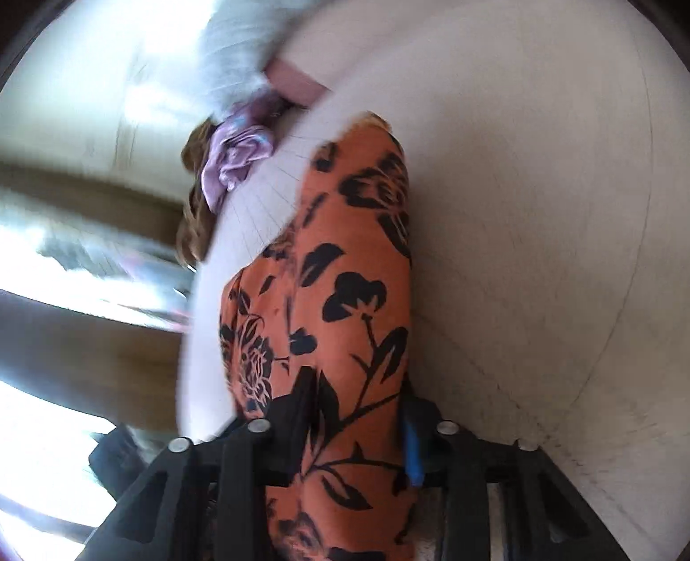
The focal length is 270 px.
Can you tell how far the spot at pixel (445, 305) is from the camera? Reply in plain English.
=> The photo places the spot at pixel (445, 305) at a depth of 15.7 centimetres.
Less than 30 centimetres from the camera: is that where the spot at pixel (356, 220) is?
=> Yes.
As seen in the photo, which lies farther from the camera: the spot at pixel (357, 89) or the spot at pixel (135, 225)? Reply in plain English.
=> Seen from the camera, of the spot at pixel (357, 89) and the spot at pixel (135, 225) the further one is the spot at pixel (135, 225).
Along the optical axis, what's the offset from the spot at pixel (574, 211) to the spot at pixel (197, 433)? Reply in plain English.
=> From the camera, the spot at pixel (197, 433) is more distant than the spot at pixel (574, 211) by 35.7 centimetres.
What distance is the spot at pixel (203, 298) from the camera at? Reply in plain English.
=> The spot at pixel (203, 298) lies at roughly 62.2 centimetres from the camera.
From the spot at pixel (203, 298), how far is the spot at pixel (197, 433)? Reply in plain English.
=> As the crow flies, the spot at pixel (203, 298) to the spot at pixel (197, 433) is 32.7 centimetres.
